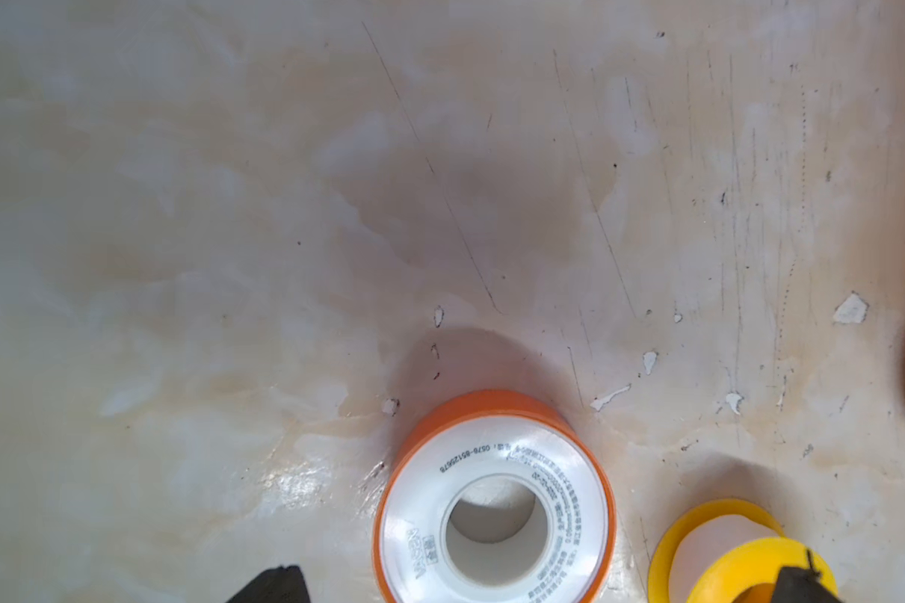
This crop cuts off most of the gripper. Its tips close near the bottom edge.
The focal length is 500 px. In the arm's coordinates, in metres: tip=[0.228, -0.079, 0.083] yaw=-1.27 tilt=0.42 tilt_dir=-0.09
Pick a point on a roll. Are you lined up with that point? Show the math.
Roll: at (493, 537)
Where the gripper would land: (497, 492)
Error right in the image: about 0.002 m
Error up in the image: about -0.025 m
Image right, in the arm's axes = (cos(yaw), sin(yaw)) = (cos(-1.27), sin(-1.27)) = (0.296, -0.955)
Image up, in the arm's axes = (-sin(yaw), cos(yaw)) = (0.955, 0.296)
Move = error right * image right + error up * image up = 0.002 * (0.296, -0.955) + (-0.025) * (0.955, 0.296) = (-0.023, -0.009) m
Goal = tip + move = (0.228, -0.079) + (-0.023, -0.009) = (0.205, -0.088) m
Distance to move = sqrt((-0.023)^2 + (-0.009)^2) = 0.025 m
Lined up (within 0.02 m)? 0.025 >= 0.02, so no
